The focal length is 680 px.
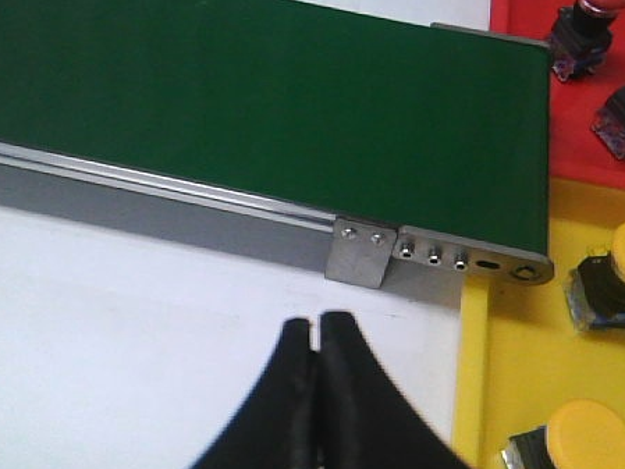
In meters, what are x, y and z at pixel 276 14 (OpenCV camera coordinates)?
(-0.023, -0.137, 0.418)

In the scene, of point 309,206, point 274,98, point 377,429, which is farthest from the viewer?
point 274,98

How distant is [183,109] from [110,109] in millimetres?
39

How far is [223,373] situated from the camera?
14.92 inches

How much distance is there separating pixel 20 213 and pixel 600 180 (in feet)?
1.16

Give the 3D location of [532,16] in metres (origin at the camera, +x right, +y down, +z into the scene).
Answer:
(0.174, -0.173, 0.533)

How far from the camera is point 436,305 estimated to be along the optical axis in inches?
16.07

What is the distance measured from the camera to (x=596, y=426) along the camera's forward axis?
0.30 m

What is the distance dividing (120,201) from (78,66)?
0.09 m

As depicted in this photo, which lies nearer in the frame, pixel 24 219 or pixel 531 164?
pixel 531 164

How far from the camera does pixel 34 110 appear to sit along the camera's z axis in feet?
1.21

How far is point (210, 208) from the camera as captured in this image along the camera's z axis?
1.199 feet

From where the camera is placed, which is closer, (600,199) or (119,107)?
(119,107)

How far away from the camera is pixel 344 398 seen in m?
0.09

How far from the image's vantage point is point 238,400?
373mm

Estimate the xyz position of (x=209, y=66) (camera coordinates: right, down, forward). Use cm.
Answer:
(-6.0, -9.8, 39.4)

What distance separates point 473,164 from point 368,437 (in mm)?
312

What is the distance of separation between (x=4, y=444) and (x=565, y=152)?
14.97 inches

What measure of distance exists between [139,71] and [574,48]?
0.975 ft

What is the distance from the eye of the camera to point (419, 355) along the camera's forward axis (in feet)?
1.29

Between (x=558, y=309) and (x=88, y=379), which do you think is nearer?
(x=88, y=379)

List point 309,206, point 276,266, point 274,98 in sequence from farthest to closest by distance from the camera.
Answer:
point 276,266, point 274,98, point 309,206

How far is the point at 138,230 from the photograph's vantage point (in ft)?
1.37
